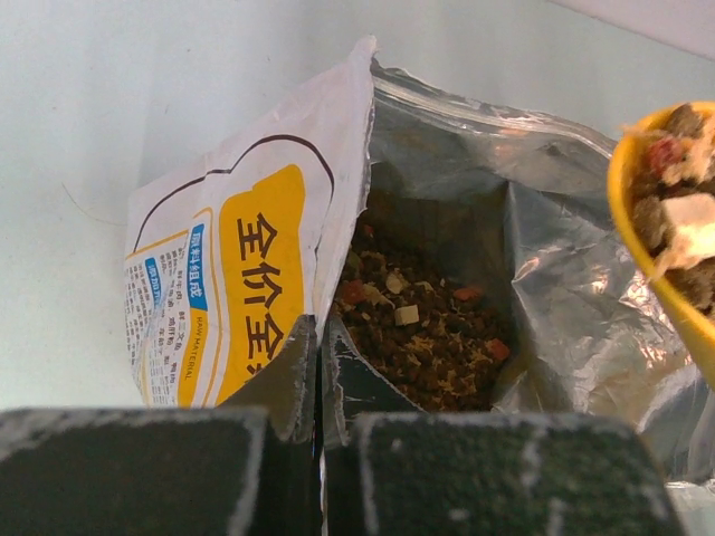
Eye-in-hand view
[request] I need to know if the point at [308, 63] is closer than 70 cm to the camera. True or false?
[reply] true
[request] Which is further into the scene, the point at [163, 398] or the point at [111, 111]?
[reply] the point at [111, 111]
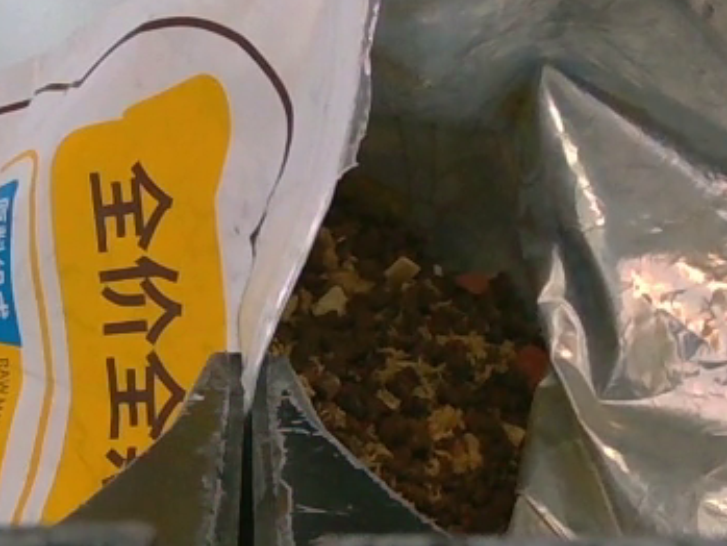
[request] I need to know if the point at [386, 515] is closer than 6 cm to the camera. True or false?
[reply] false
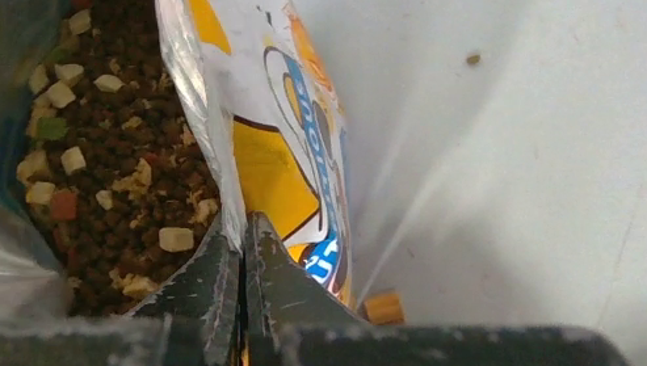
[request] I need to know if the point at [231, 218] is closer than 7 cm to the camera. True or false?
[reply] false
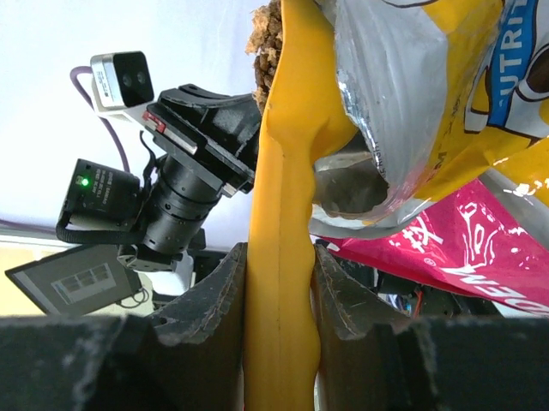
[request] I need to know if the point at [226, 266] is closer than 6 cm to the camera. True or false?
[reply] false
